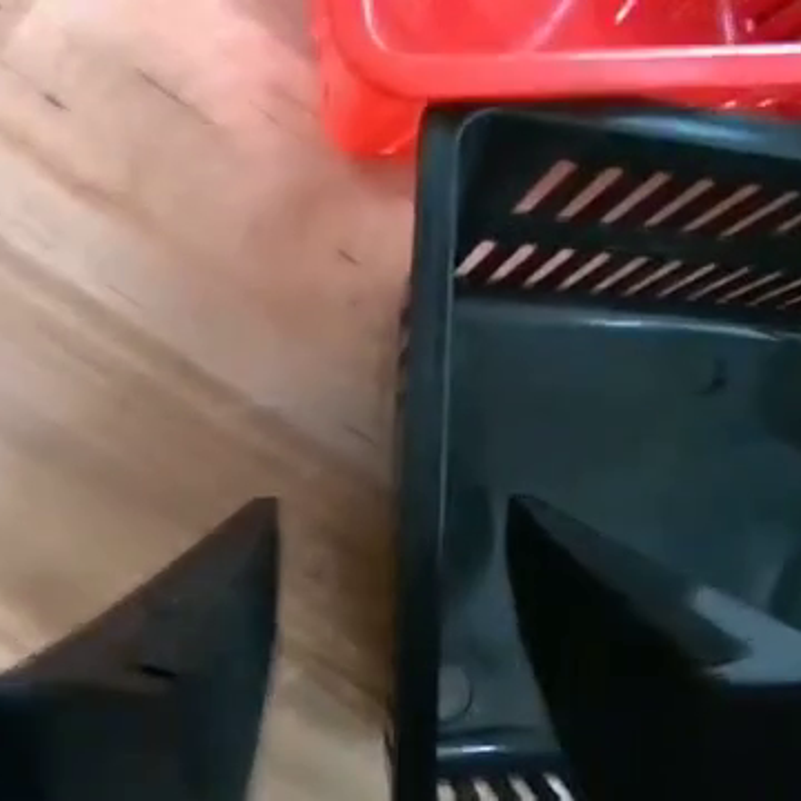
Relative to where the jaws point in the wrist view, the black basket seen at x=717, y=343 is fifteen millimetres up.
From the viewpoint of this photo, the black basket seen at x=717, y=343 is one hundred forty-nine millimetres away.
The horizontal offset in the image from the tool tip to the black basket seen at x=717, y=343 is sixty-eight millimetres to the right.
